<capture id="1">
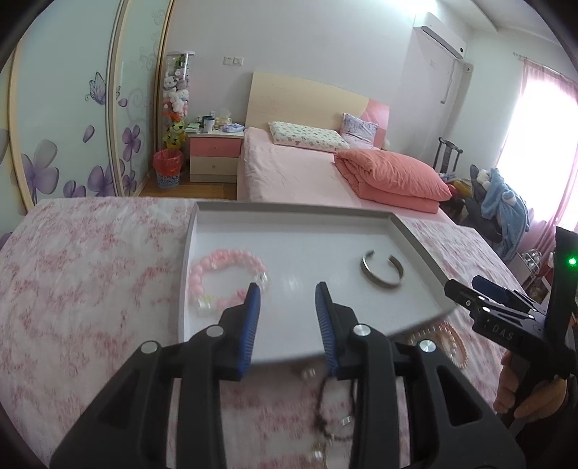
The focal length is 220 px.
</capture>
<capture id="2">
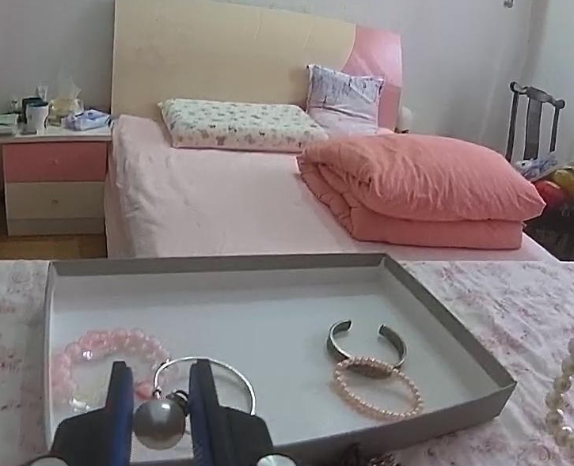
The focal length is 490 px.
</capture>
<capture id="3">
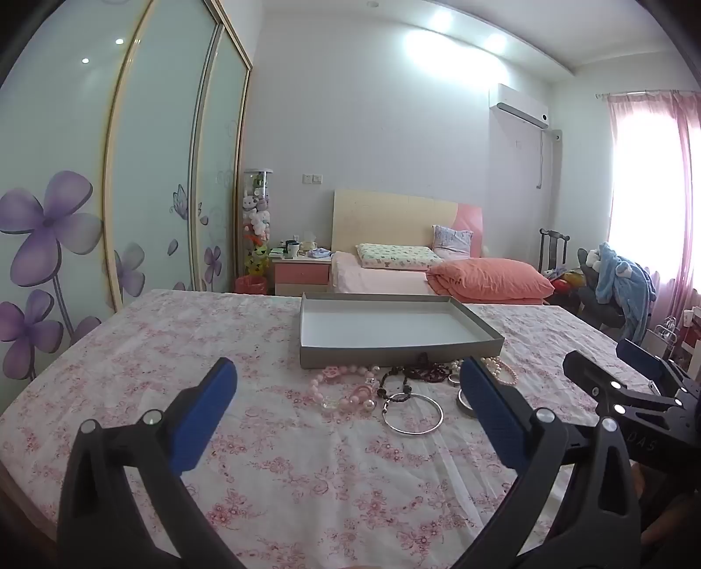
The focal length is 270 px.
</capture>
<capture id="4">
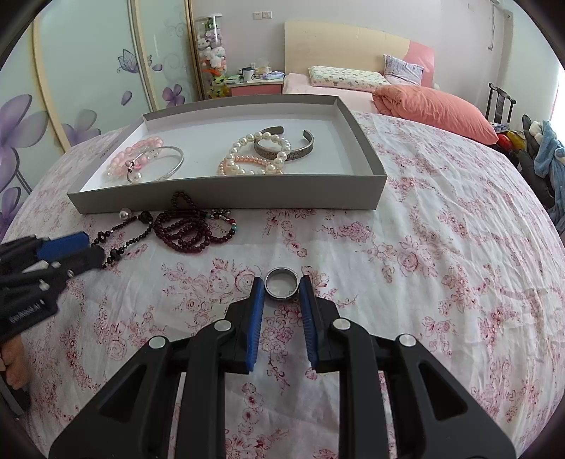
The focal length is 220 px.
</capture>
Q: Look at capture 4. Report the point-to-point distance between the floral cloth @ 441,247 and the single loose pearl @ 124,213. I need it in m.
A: The estimated distance from the single loose pearl @ 124,213 to the floral cloth @ 441,247 is 0.28 metres.
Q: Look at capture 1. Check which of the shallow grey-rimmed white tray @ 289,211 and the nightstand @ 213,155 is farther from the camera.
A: Seen from the camera, of the shallow grey-rimmed white tray @ 289,211 and the nightstand @ 213,155 the further one is the nightstand.
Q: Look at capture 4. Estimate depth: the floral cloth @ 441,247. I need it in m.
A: Looking through the camera, the floral cloth @ 441,247 is about 0.14 metres away.
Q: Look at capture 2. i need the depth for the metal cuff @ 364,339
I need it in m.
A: The picture puts the metal cuff @ 364,339 at a depth of 0.41 metres.
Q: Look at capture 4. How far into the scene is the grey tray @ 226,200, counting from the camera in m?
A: In camera coordinates, the grey tray @ 226,200 has a depth of 0.16 metres.
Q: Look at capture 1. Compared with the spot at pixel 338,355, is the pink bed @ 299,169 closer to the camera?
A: no
